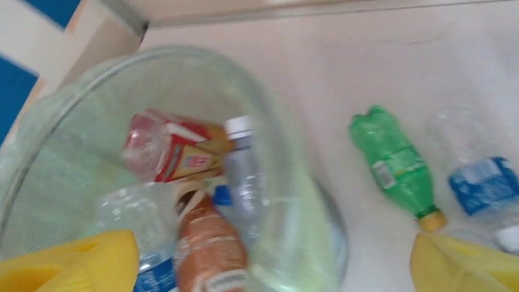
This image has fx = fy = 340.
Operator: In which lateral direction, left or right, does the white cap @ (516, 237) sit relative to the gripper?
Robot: right
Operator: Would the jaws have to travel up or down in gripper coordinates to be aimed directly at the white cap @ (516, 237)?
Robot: down
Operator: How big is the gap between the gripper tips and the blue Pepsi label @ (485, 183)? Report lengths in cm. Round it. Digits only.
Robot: 33
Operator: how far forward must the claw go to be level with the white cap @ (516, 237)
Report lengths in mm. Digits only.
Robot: 181
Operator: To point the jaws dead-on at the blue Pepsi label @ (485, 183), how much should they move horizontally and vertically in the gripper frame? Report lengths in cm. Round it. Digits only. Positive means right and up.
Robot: (21, -13)
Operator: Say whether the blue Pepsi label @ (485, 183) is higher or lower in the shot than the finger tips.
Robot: higher
